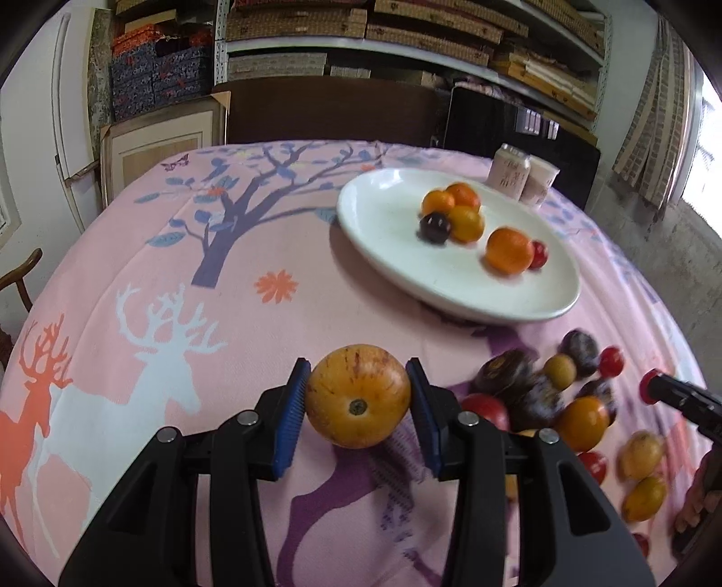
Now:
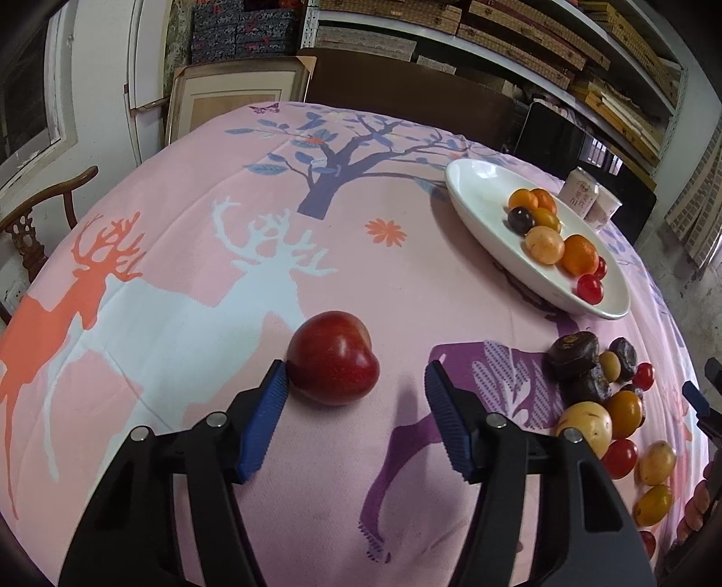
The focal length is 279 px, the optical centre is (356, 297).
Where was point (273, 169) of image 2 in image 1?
[173, 237]
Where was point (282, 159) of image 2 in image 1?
[182, 223]
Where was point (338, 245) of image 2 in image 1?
[227, 315]
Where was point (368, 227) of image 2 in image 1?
[257, 285]
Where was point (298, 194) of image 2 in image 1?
[194, 262]
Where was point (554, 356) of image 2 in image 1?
[480, 386]
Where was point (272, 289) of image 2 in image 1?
[169, 377]
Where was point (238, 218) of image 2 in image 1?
[139, 305]
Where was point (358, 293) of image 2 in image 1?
[246, 366]
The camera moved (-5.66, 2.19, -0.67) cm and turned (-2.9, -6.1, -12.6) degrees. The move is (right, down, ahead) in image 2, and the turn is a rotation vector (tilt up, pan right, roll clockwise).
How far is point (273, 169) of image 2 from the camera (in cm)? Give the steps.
In image 1: (173, 237)
Lens distortion: too large to triangulate
Depth by eye ≈ 25.1 cm
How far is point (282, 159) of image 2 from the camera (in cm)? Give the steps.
In image 1: (182, 223)
Lens distortion: too large to triangulate
Depth by eye ≈ 27.0 cm
